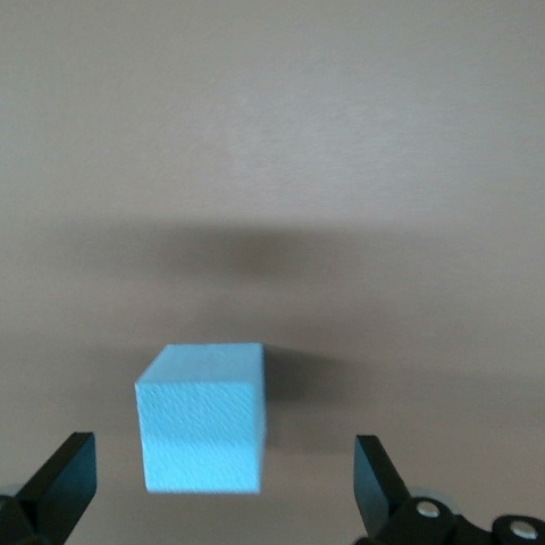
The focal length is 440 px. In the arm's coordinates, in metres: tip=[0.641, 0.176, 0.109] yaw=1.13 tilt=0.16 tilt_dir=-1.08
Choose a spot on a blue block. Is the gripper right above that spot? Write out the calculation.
Blue block: pixel (201, 409)
Spot straight below the gripper: (245, 373)
Error right in the image ≈ -0.022 m
Error up in the image ≈ -0.017 m
Image right, in the arm's axes = (cos(yaw), sin(yaw)) = (cos(1.13), sin(1.13)) = (0.427, 0.904)
Image up, in the arm's axes = (-sin(yaw), cos(yaw)) = (-0.904, 0.427)
Move = error right · image right + error up · image up = -0.022 · (0.427, 0.904) + (-0.017) · (-0.904, 0.427) = (0.006, -0.027) m
Goal = tip + move = (0.641, 0.176) + (0.006, -0.027) = (0.647, 0.149) m
Distance to move = √(0.006² + (-0.027)²) = 0.028 m
Lined up (within 0.02 m)? 0.028 ≥ 0.02, so no
